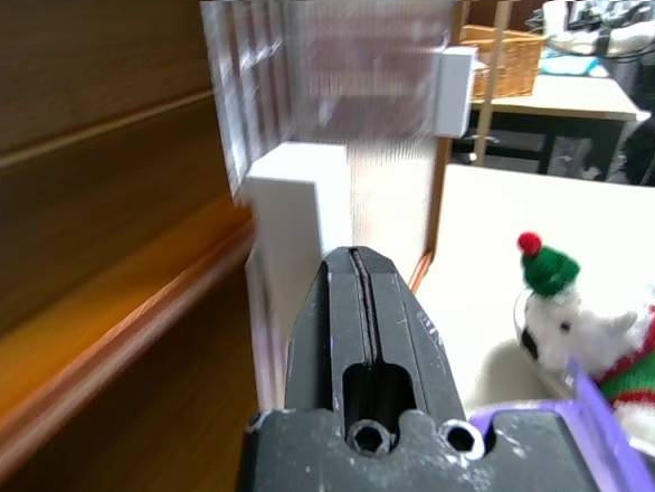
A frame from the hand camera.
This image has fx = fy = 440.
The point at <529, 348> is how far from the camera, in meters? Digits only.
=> 0.267
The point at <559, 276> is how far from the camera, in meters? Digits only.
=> 0.247
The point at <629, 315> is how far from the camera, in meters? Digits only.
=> 0.222
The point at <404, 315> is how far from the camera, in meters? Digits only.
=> 0.077
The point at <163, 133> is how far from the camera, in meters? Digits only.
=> 0.100
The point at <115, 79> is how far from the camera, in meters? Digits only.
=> 0.087
